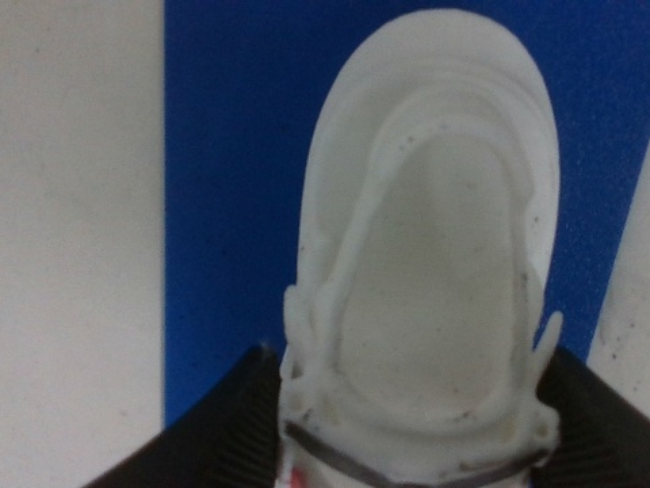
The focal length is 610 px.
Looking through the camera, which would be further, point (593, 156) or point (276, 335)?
point (276, 335)

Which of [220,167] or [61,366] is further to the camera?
[61,366]

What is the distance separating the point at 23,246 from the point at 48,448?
5.5cm

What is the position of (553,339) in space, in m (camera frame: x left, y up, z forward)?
(-0.050, -0.021, 0.133)

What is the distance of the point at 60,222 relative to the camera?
147 millimetres

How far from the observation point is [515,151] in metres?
0.12

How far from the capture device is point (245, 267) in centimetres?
14.2

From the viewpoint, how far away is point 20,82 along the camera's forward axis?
0.14 m

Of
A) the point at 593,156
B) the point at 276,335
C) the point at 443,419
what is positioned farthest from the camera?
the point at 276,335

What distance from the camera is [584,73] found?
0.391 feet

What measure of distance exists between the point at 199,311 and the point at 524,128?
3.31 inches

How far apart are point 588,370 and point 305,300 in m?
0.05

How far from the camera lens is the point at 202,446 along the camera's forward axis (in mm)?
84

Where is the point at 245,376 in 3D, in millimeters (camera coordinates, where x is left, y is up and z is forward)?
(14, -23, 106)

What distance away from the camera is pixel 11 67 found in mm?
140

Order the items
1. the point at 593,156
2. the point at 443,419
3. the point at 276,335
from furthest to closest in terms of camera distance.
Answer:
the point at 276,335
the point at 593,156
the point at 443,419

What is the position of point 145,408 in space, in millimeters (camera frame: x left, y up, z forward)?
(45, -41, 157)

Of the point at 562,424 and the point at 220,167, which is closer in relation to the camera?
the point at 562,424

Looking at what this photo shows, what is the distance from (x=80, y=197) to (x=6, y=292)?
0.03 metres

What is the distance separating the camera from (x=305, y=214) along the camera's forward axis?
0.13 meters

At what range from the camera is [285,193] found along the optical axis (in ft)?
0.44

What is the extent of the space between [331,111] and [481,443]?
0.07 metres
